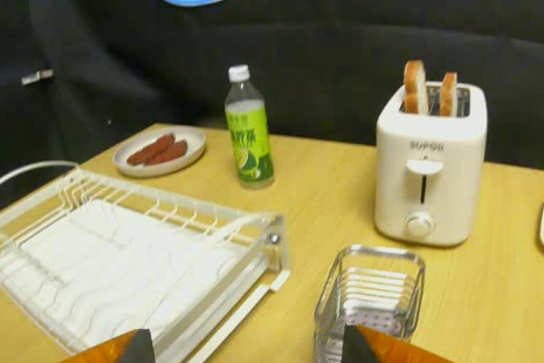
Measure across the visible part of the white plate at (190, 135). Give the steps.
Actual size ≈ 19.2 cm
Opposite edges: (114, 162), (205, 141)
Size in the image = √((205 - 114)² + (162 - 141)²) = 93 px
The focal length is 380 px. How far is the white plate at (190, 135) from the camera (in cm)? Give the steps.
Distance = focal length × actual size / size in the image = 380 × 19.2 / 93 = 78.5 cm
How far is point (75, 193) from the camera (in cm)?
62.7
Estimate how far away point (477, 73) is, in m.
0.575
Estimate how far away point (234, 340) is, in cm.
34.3
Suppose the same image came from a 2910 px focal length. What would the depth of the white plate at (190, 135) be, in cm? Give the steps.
Distance = focal length × actual size / size in the image = 2910 × 19.2 / 93 = 600.8 cm
